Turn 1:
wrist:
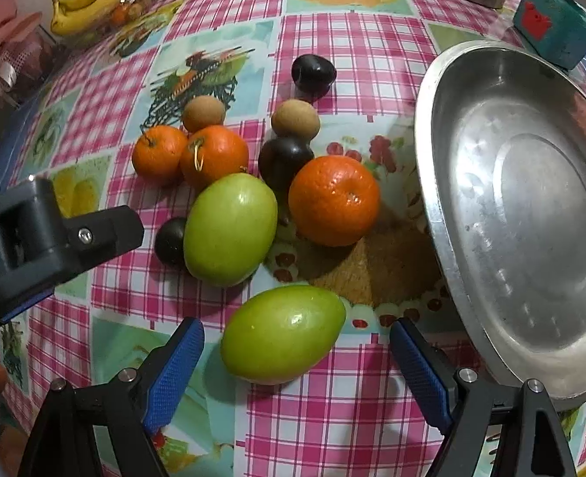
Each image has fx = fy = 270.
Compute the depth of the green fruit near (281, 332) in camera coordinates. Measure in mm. 92 millimeters
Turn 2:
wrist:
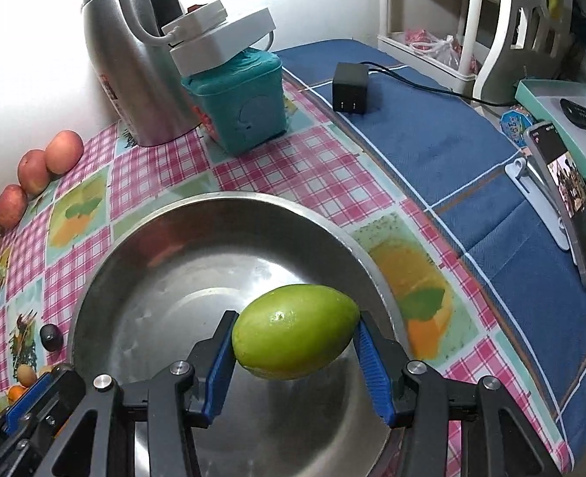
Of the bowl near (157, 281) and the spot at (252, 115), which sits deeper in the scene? the spot at (252, 115)
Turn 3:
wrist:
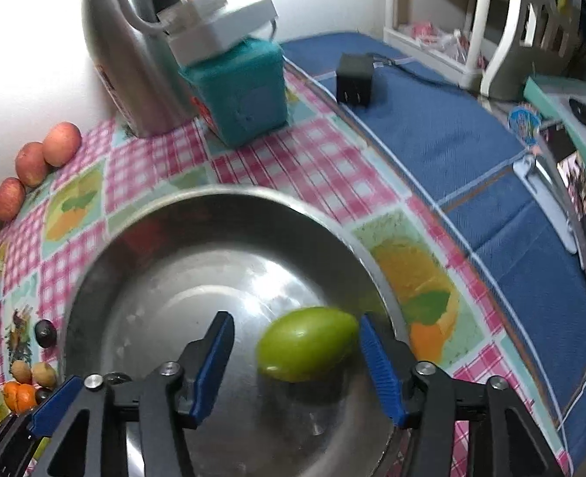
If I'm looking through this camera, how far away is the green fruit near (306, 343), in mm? 117 millimeters
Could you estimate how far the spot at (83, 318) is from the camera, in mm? 149 millimeters
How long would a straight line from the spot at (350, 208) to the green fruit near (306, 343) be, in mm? 111 millimeters
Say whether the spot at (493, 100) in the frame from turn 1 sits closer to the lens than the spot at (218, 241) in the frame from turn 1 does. nope
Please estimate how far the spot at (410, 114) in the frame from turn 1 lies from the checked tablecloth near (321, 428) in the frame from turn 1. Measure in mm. 181 millimeters
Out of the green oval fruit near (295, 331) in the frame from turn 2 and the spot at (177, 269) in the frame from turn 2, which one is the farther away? the spot at (177, 269) in the frame from turn 2
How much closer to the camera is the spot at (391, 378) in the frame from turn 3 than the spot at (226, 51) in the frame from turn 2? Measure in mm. 97 millimeters
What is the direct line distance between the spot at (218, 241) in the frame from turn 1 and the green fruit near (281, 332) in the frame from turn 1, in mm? 43 millimeters
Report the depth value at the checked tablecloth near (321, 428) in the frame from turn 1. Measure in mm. 108 millimeters
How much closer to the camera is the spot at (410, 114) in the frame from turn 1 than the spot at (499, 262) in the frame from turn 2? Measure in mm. 29 millimeters
